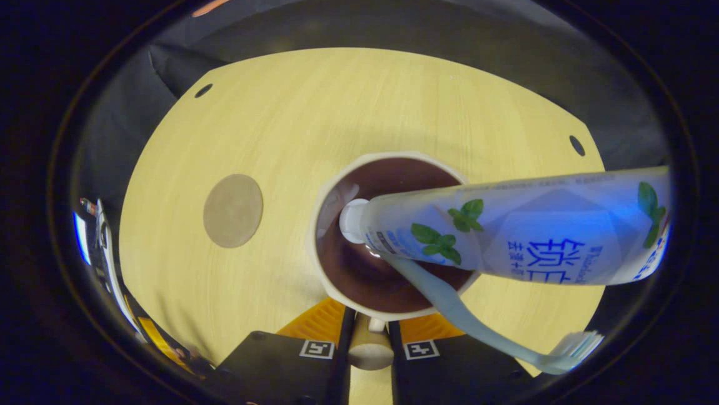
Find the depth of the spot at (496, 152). 18.4 cm
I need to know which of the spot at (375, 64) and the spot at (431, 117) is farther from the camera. the spot at (375, 64)
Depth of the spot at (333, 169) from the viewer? 18.2 cm
